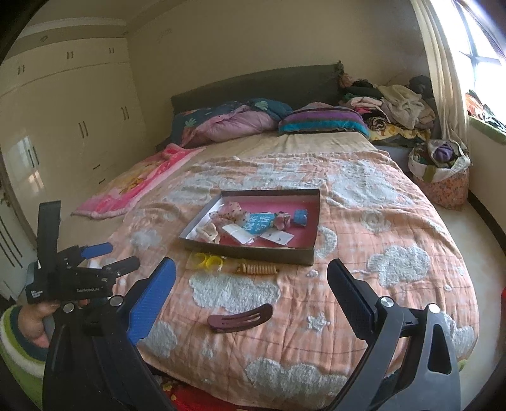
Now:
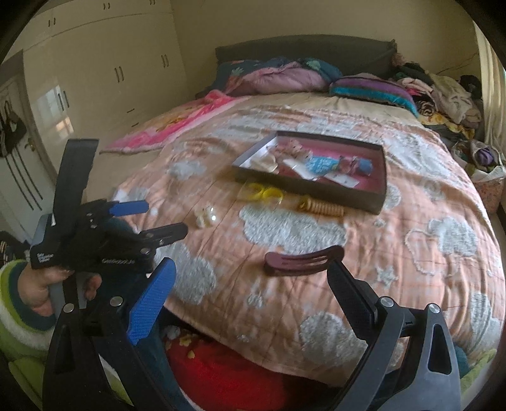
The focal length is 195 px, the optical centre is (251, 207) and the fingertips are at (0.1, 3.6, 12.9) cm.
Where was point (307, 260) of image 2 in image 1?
[244, 318]
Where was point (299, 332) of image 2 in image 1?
[245, 374]
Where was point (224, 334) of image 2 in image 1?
[193, 379]
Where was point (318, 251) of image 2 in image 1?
[253, 309]
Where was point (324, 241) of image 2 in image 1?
[259, 299]
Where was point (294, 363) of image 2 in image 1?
[253, 398]
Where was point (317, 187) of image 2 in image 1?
[251, 251]
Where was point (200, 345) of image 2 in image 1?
[180, 389]
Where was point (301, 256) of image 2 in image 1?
[238, 315]
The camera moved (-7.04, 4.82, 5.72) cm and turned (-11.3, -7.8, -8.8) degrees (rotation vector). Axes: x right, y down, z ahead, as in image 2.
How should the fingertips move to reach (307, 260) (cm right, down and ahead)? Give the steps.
Same point in image 1: (244, 318)
Lens distortion: too large to triangulate
Depth by eye ≈ 24.4 cm
Right of the camera ≈ 7.4 cm
Down from the camera ≈ 7.1 cm
Offset = (right, down, depth) − fingertips = (7.4, 7.1, 24.4) − (0.1, 3.6, 12.9) = (7.3, 3.5, 11.5) cm
Is that point where the fingertips would close? no
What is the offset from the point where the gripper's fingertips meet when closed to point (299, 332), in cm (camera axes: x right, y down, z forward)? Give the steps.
Same point in image 1: (245, 374)
Lens distortion: too large to triangulate
Depth by eye ≈ 19.9 cm
Right of the camera ≈ 5.8 cm
Down from the camera ≈ 15.4 cm
Offset = (right, down, depth) − fingertips = (5.8, 15.4, 19.9) − (0.1, 3.6, 12.9) = (5.7, 11.8, 7.0) cm
Is that point where the fingertips would close? no
